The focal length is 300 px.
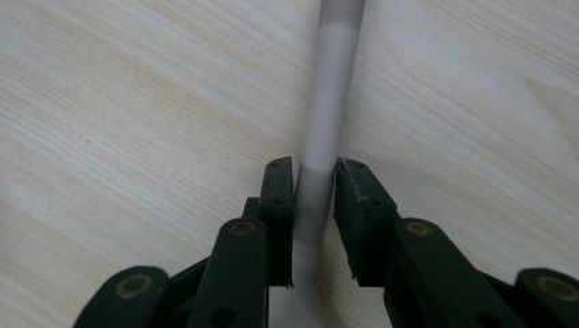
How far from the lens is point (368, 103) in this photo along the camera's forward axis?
11.7 cm

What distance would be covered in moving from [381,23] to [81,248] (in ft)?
0.51

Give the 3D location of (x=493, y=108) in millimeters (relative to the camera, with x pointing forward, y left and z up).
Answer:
(114, -80, 22)

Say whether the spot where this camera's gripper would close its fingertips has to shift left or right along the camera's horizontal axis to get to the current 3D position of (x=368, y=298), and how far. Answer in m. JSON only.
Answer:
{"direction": "right", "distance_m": 0.023}

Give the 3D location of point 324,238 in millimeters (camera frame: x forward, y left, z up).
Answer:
(103, -13, -26)

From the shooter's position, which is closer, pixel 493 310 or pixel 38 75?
pixel 493 310

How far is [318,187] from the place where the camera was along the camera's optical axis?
94 mm

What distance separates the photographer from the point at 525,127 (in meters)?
0.11

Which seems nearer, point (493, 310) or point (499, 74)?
point (493, 310)

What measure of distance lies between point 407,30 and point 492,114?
0.05 metres

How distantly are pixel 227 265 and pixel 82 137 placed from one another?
0.10m

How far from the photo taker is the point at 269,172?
9.0 cm

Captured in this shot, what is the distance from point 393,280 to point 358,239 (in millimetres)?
12

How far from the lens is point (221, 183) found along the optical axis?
121 mm

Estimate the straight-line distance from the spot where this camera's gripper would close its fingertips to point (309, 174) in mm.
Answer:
19

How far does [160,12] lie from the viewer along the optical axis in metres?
0.12

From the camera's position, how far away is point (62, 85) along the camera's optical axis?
0.12 metres

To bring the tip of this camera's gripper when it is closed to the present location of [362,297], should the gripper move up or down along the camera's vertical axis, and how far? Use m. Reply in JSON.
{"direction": "down", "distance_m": 0.046}

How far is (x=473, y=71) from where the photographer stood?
0.11 m

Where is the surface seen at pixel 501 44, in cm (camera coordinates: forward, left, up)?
(11.3, -8.2, 4.6)

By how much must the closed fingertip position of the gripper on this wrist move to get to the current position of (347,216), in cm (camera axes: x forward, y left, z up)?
(-2.7, -0.8, -0.7)

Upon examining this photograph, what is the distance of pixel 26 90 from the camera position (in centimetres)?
12.4

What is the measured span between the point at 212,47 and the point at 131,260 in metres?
0.10

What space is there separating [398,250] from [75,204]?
12.8cm
